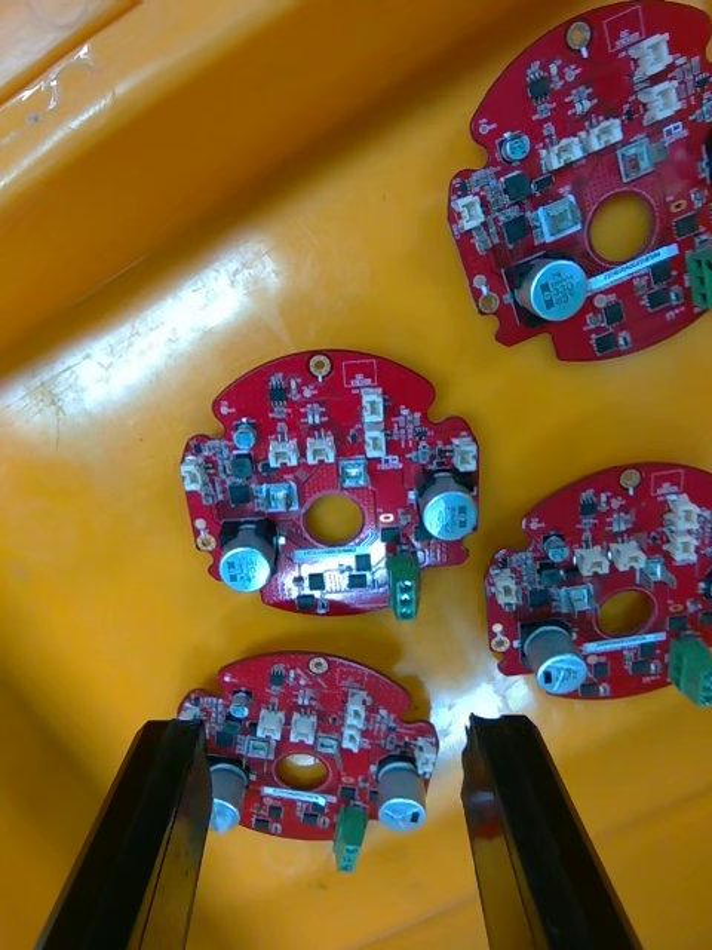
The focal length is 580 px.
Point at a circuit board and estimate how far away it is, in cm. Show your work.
Pixel: (281, 440)
Opposite edges: (182, 474), (477, 490)
Size in pixels = sqrt((477 - 182)**2 + (490 - 474)**2) = 295 px
Actual size ~ 8.8 cm
Depth = focal length * actual size / size in pixels = 580 * 8.8 / 295 = 17.3 cm
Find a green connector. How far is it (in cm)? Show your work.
Pixel: (686, 661)
Opposite edges: (690, 637), (690, 699)
Size in pixels = 699 - 637 = 62 px
Actual size ~ 2.0 cm
Depth = focal length * actual size / size in pixels = 580 * 2.0 / 62 = 18.7 cm
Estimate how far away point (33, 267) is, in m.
0.143
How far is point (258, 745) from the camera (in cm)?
20.4
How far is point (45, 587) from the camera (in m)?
0.201
